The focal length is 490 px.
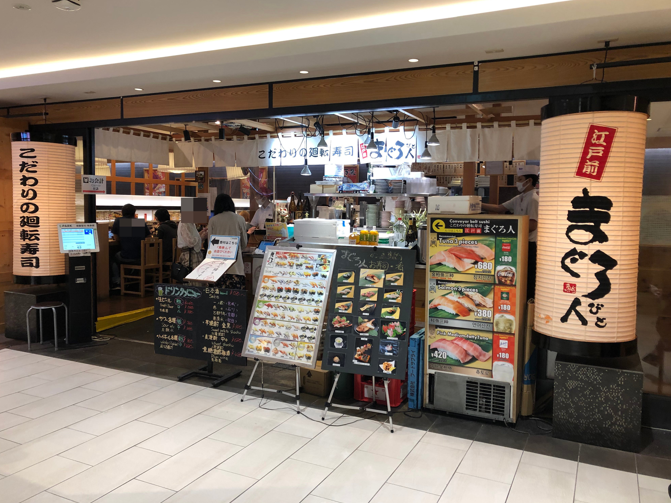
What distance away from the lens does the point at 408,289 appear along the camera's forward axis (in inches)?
161

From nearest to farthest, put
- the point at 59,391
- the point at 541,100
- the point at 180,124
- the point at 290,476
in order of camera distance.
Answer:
the point at 290,476 < the point at 59,391 < the point at 541,100 < the point at 180,124

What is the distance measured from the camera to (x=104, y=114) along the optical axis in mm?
6107

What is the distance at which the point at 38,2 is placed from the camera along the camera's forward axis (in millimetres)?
3550

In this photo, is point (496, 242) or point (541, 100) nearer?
point (496, 242)

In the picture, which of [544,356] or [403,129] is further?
[403,129]

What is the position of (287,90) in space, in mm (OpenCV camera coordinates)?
(-494, -1649, 5046)

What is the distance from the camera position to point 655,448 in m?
3.72

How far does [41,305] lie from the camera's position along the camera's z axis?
232 inches

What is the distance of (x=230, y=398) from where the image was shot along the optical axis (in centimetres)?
458

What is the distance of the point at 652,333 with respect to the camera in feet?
14.2

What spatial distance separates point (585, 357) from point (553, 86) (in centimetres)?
216

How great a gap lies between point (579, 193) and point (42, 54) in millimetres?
5160

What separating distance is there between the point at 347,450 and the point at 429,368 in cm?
108

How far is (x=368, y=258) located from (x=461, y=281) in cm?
81

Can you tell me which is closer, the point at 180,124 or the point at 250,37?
the point at 250,37

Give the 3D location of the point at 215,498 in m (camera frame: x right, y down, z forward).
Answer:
(-0.73, 1.50, 2.98)

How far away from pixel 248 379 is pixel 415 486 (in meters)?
2.33

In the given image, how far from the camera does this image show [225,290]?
187 inches

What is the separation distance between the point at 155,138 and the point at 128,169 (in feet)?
15.2

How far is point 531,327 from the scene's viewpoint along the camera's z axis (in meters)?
4.17

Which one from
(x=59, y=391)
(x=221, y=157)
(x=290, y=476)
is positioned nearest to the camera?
(x=290, y=476)

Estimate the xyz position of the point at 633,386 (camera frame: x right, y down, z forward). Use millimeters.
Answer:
(2189, 995, 3624)
